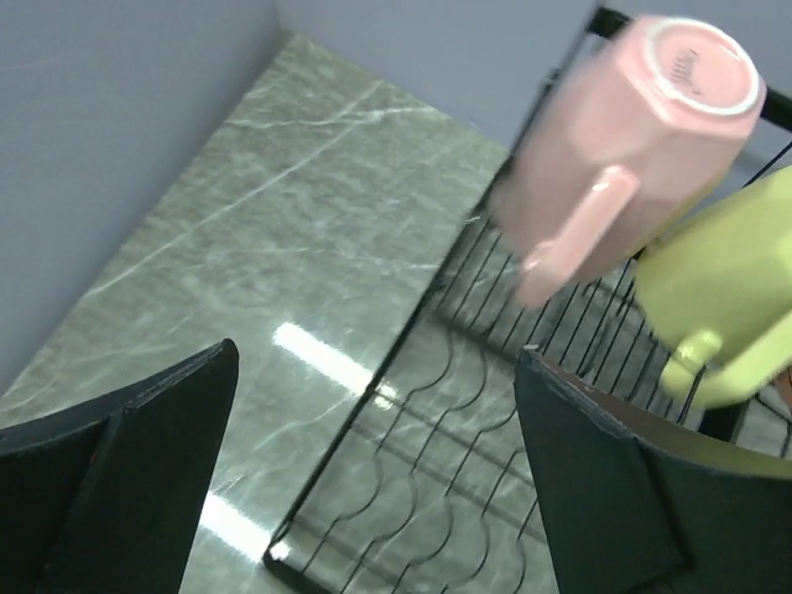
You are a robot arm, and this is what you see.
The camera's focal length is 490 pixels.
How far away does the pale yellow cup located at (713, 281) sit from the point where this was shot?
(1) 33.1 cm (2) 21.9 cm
(2)
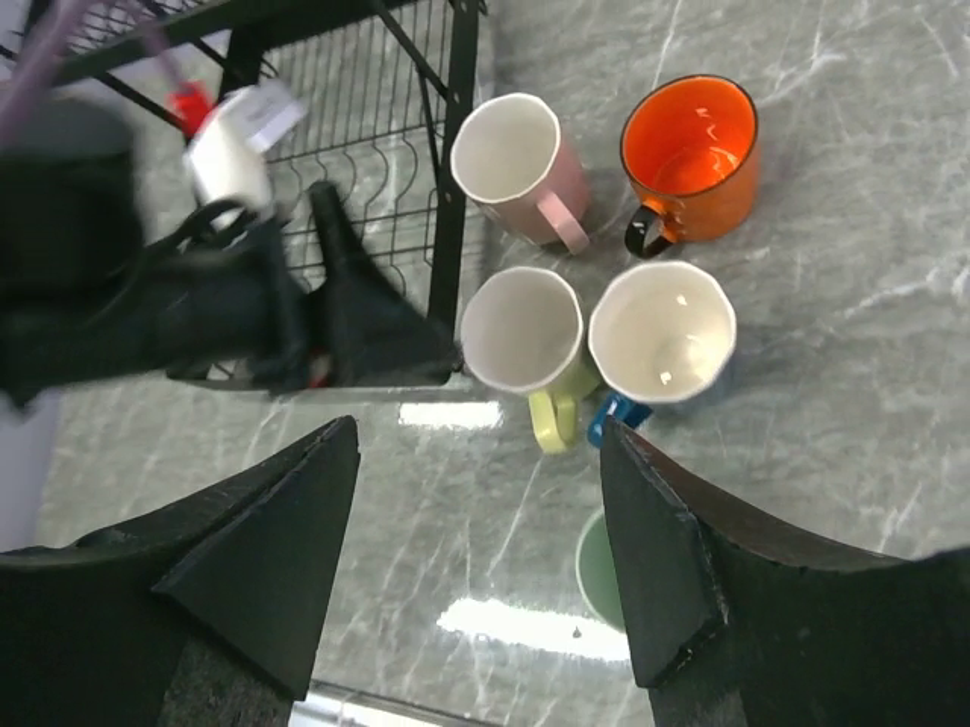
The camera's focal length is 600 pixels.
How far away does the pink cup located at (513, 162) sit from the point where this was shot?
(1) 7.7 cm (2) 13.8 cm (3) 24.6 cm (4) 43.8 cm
(4)
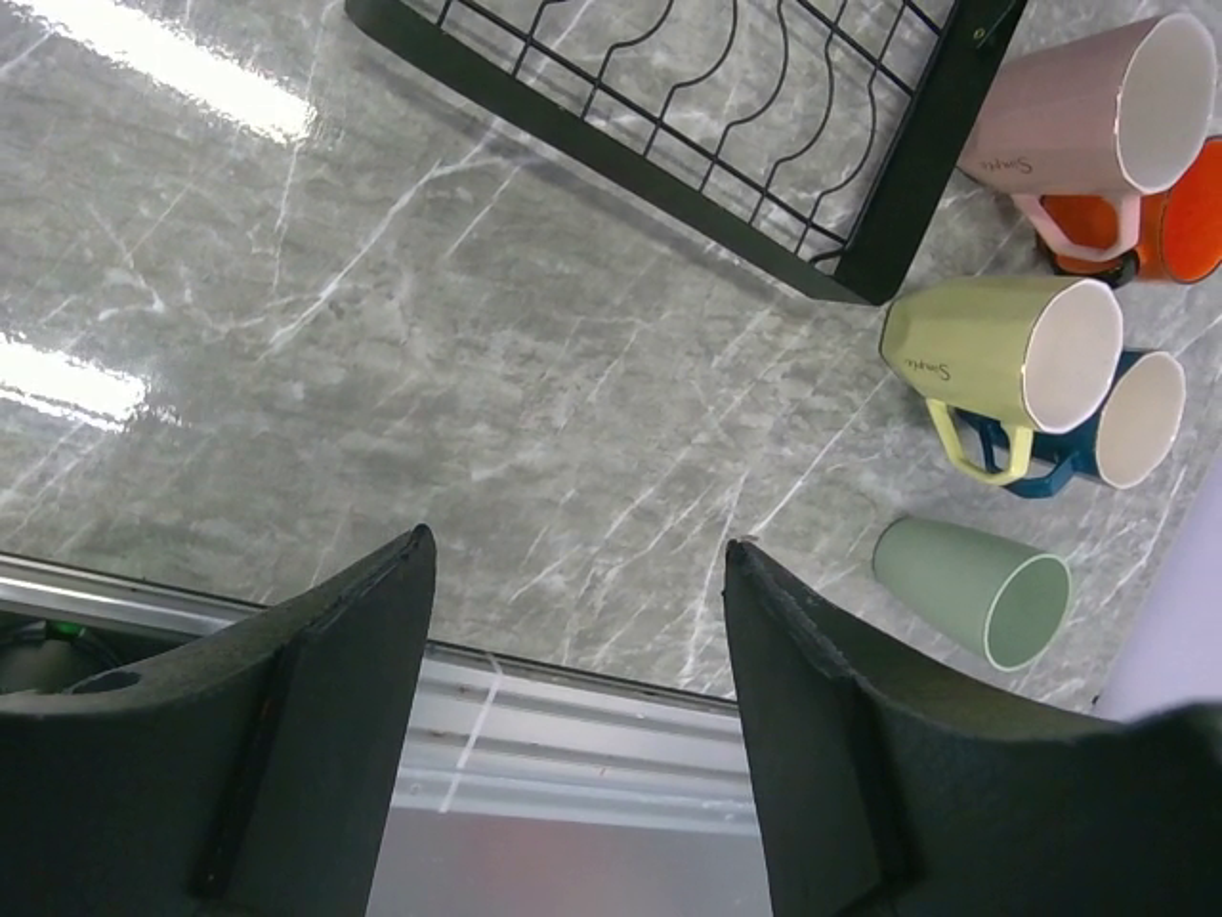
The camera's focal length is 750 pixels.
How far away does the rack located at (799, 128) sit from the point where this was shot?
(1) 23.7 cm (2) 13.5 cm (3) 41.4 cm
(3)
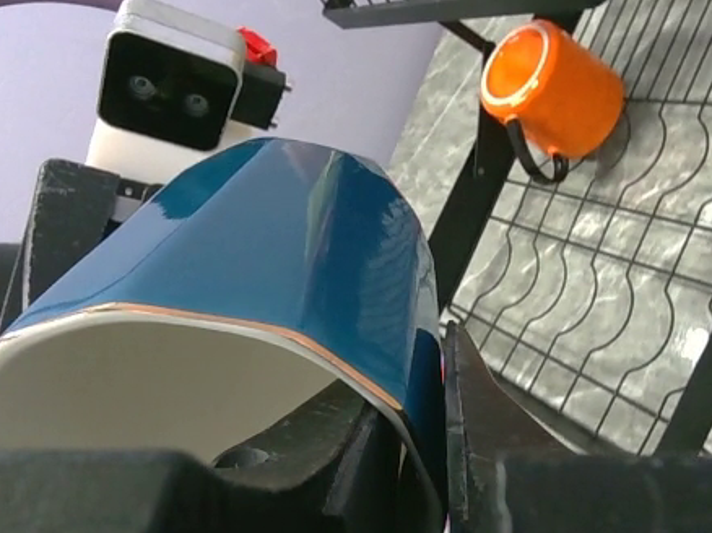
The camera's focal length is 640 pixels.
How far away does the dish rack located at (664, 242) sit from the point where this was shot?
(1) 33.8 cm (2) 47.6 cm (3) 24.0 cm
(2)
